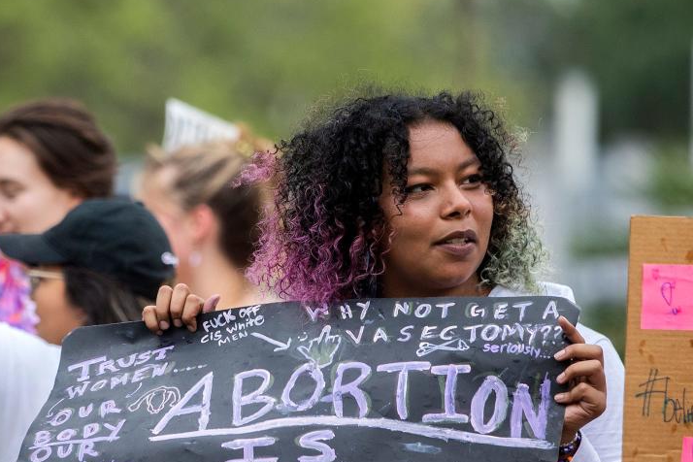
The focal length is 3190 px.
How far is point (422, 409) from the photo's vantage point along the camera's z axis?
228 inches

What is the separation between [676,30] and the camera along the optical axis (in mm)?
64406

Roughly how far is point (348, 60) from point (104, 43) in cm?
1111

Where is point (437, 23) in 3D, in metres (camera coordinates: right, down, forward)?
(1.74, -3.97, 61.23)

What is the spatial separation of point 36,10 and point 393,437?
3290 cm

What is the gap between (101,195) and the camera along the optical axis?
30.0 ft

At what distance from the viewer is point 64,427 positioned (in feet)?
20.9

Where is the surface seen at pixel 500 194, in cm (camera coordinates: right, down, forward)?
(30, -7, 625)

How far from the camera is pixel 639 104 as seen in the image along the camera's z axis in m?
79.4

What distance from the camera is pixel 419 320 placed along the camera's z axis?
594 centimetres

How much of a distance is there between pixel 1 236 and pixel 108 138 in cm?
111

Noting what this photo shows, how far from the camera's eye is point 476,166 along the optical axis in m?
6.08

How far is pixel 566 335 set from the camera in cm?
568

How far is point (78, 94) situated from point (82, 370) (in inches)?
1435

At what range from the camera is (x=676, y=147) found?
18672 mm

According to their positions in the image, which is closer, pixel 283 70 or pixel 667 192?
pixel 667 192

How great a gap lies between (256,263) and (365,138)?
60 centimetres

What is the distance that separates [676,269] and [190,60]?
136ft

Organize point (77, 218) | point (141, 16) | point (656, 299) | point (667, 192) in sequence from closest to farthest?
1. point (656, 299)
2. point (77, 218)
3. point (667, 192)
4. point (141, 16)

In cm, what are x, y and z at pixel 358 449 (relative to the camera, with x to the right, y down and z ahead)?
(2, 40, 580)

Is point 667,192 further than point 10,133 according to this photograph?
Yes

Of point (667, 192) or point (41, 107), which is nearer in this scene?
point (41, 107)

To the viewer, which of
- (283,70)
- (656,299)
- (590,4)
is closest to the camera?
(656,299)
